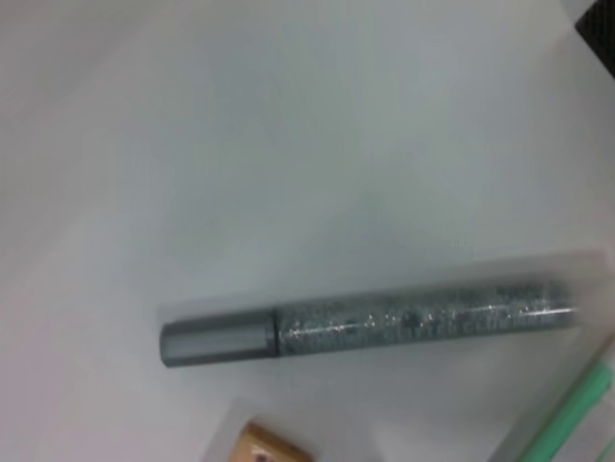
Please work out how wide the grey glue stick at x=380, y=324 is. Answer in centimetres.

1.4 cm

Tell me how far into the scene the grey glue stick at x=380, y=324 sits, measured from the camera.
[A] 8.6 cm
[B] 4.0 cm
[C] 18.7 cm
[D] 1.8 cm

C

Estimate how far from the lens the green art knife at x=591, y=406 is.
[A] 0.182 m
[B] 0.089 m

A

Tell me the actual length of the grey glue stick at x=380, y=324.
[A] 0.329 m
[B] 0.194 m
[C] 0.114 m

C

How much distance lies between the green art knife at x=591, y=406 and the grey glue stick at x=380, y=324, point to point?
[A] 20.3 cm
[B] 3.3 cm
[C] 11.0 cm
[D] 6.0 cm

D

